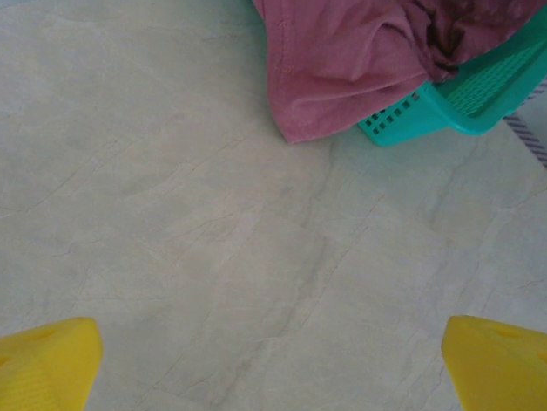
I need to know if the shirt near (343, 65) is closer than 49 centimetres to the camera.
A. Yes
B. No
A
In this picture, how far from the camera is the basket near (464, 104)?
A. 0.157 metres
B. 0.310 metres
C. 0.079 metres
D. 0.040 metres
B
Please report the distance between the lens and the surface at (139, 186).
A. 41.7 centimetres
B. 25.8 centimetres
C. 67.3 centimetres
B
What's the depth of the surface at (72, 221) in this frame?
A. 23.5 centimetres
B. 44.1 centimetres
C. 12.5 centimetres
A
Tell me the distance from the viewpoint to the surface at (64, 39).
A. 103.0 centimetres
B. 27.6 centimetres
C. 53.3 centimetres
B
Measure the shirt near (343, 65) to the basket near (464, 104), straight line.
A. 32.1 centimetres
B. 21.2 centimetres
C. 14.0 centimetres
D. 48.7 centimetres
C
